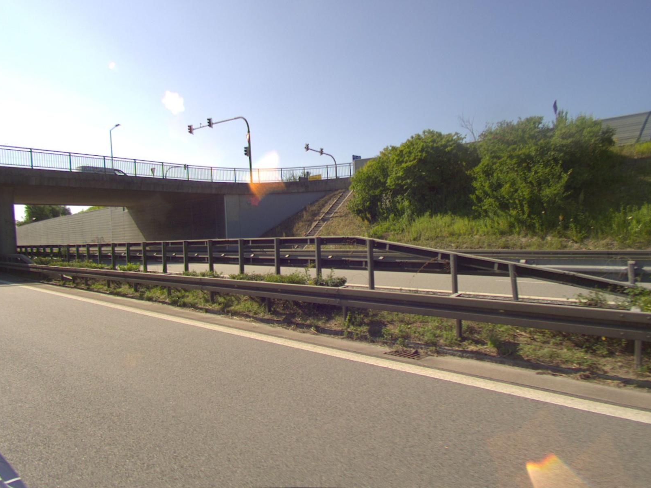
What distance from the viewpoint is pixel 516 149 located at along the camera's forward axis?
71.4 ft

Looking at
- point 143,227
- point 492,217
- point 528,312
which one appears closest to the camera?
point 528,312

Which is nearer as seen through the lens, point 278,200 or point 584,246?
point 584,246

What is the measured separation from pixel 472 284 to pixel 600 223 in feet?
42.9

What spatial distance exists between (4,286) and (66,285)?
3.75m

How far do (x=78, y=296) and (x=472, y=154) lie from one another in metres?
23.3

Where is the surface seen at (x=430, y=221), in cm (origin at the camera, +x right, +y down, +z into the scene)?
(630, -135, 2488)

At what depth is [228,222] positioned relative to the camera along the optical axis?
3460 centimetres

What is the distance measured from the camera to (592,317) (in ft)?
15.3

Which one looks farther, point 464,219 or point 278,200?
point 278,200

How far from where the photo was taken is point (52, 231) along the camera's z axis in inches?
2935

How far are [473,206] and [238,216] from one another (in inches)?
772

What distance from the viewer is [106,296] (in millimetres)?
12622

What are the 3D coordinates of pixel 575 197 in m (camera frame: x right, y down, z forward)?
(12.56, -2.26, 21.23)

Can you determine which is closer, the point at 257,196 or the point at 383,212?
the point at 383,212

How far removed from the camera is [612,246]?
18109 millimetres

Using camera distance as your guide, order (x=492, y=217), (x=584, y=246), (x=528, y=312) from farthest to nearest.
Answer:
(x=492, y=217)
(x=584, y=246)
(x=528, y=312)

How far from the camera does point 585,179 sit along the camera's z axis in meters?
20.6

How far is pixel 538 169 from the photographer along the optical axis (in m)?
20.9

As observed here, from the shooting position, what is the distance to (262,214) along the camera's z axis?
36031mm

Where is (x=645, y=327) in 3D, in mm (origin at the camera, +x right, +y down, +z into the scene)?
(3313, 845, 4426)

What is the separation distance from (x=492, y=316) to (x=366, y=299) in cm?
189

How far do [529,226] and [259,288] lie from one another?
56.8 feet
